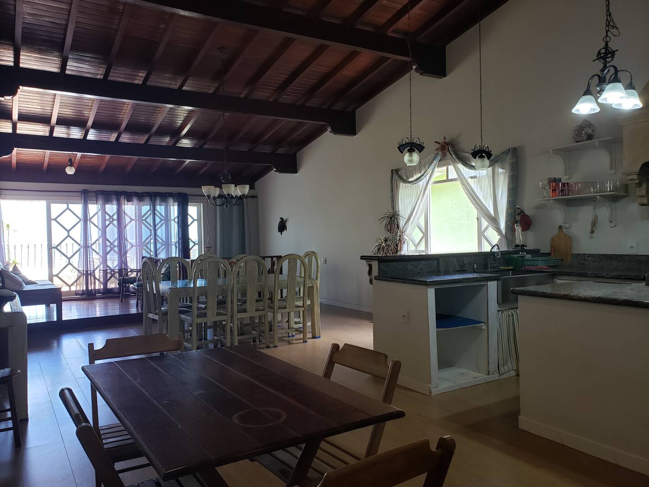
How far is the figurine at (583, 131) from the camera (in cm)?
478.4
